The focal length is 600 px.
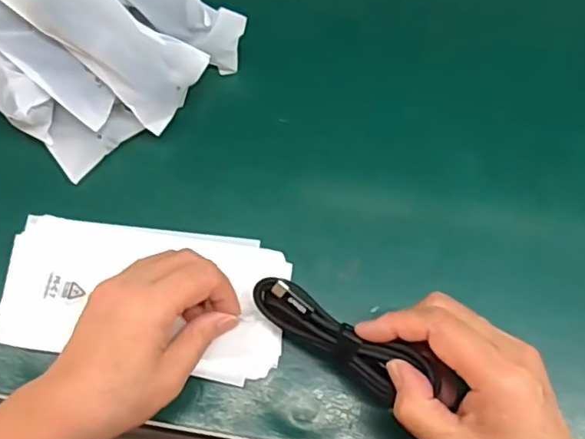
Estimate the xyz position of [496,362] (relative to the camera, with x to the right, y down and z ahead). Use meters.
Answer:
(0.097, 0.069, 0.296)

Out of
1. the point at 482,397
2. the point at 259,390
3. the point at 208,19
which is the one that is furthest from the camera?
the point at 208,19

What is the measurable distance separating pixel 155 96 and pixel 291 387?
0.21m

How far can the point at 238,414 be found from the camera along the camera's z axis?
0.37m

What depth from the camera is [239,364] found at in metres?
0.37

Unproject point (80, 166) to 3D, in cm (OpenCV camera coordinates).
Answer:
(-14.7, -3.6, 40.5)

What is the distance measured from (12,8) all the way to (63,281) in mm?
177

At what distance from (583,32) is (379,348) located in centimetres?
31.3

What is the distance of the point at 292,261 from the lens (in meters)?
0.40

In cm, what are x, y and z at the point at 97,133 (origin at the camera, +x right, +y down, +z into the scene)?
(-13.4, -5.8, 40.2)

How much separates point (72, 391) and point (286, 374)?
137 millimetres

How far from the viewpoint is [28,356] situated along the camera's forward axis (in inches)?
14.84

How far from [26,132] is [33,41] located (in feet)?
0.20

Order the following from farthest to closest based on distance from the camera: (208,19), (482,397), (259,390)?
(208,19)
(259,390)
(482,397)

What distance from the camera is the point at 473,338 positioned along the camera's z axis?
0.31 m

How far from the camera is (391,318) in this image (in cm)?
32.3

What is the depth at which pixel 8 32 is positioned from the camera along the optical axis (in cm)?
38.3

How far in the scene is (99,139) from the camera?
1.323ft

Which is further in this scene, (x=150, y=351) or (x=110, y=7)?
(x=110, y=7)

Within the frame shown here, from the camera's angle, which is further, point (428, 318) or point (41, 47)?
point (41, 47)

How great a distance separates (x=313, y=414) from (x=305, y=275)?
0.289 feet

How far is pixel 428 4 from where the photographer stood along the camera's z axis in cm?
51.2
